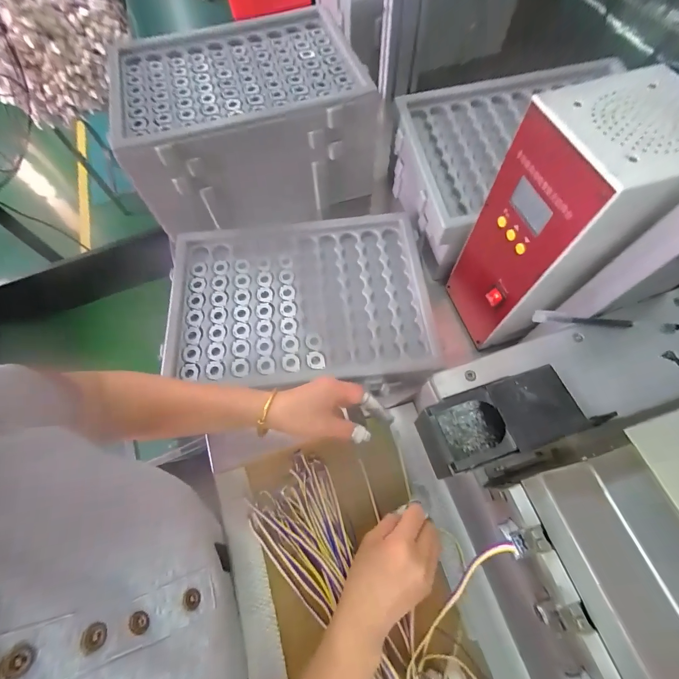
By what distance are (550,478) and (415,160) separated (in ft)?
1.730

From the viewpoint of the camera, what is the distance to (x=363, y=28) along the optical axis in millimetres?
730

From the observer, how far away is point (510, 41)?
0.828 metres

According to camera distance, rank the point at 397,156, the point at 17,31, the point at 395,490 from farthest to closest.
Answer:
the point at 17,31
the point at 397,156
the point at 395,490

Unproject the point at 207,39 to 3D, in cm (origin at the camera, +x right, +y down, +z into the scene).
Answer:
(-23.6, -53.5, 58.3)

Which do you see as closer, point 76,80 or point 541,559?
point 541,559

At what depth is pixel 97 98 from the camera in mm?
1206

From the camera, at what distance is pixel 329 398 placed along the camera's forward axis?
0.341m

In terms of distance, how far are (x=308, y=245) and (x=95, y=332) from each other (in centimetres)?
66.2

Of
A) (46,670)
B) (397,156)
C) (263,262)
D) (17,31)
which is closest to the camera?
(46,670)

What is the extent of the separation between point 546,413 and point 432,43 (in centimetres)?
93.9

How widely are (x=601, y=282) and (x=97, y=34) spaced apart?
1600 millimetres

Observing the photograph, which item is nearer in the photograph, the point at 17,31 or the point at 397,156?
the point at 397,156

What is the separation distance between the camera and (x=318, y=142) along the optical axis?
1.739ft

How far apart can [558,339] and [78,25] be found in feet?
5.388

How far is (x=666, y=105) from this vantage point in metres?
0.268

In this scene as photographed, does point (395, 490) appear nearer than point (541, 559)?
No

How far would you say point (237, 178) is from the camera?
53.0 centimetres

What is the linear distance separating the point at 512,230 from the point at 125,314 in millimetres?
912

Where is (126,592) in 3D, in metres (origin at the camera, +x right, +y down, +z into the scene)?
(-0.126, 0.150, 0.193)

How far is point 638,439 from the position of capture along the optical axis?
22.0 centimetres

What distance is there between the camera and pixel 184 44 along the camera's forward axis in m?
0.576

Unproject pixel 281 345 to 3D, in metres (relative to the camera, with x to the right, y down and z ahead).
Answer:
(-0.085, 0.009, 0.479)
